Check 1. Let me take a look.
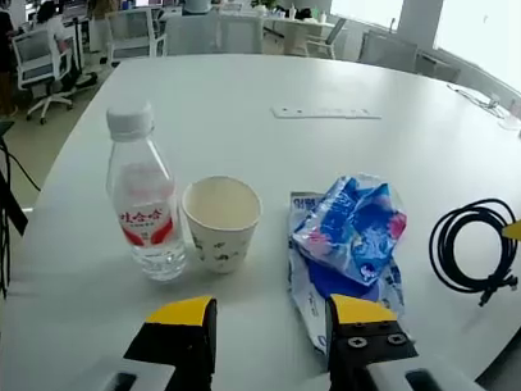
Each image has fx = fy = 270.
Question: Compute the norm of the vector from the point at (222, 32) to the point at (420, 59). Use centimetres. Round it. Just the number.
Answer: 192

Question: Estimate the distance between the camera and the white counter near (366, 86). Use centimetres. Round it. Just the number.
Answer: 85

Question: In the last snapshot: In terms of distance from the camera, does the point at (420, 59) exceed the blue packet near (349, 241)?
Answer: Yep.

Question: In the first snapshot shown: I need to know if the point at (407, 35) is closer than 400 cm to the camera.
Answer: Yep.

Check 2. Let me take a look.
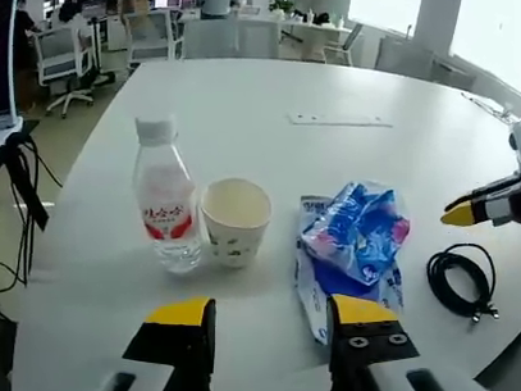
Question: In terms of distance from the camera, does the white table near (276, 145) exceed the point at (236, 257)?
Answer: Yep.

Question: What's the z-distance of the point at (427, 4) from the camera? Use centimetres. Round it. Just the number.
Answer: 210

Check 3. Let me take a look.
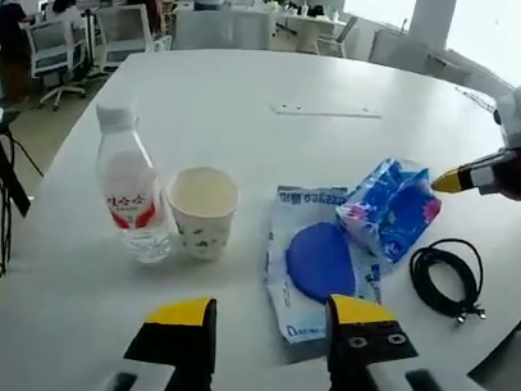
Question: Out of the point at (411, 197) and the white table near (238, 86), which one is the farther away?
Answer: white table near (238, 86)

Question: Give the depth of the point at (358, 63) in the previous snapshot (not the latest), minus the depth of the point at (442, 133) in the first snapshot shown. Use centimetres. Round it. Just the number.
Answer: 276

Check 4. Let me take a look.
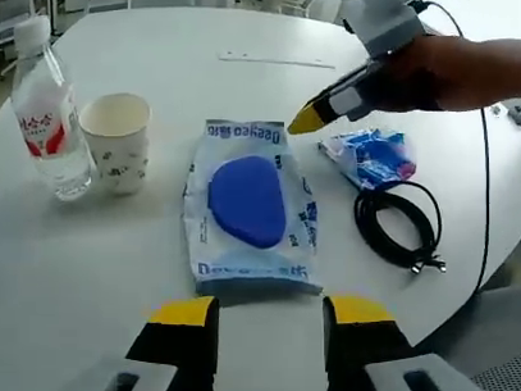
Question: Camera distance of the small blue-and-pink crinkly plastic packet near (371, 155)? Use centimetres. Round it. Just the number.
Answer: 35

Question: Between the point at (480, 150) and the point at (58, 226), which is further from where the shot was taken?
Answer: point at (480, 150)

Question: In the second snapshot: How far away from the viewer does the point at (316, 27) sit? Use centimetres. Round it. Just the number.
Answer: 286

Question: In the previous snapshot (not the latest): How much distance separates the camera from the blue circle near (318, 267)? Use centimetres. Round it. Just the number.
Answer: 28

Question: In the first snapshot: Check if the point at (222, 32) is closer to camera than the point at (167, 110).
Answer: Nope.

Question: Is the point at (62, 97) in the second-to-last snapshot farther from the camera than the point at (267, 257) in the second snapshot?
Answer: Yep.

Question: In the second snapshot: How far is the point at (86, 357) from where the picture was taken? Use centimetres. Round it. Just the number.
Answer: 19

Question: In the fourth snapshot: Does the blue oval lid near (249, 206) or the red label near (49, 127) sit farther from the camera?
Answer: blue oval lid

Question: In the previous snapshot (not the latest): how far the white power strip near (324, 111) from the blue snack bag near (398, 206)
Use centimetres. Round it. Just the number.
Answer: 37

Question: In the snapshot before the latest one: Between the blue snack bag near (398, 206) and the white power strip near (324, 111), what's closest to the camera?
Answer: blue snack bag

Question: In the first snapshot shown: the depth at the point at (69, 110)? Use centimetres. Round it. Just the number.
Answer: 217

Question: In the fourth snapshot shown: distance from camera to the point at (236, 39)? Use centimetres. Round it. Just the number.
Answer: 62

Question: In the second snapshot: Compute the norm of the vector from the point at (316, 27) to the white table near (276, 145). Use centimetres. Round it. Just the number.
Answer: 315

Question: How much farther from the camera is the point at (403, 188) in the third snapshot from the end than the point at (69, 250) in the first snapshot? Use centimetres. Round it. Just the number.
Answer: 18

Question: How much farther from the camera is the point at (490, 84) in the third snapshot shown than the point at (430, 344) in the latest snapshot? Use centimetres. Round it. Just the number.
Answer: 150

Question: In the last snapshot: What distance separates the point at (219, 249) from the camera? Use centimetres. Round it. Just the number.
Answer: 22

